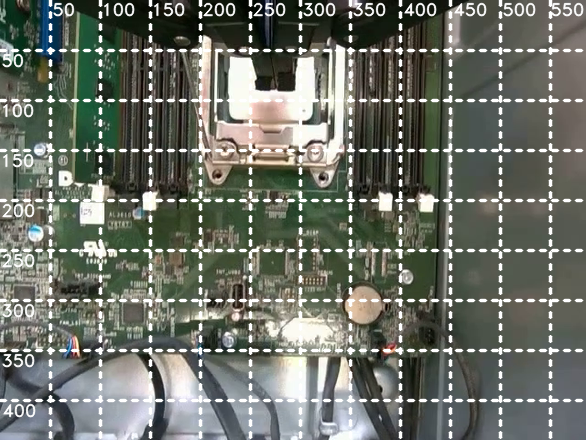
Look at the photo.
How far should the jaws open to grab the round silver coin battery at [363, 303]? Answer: 2.0 cm.
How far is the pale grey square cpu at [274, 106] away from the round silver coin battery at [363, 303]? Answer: 11.1 cm.
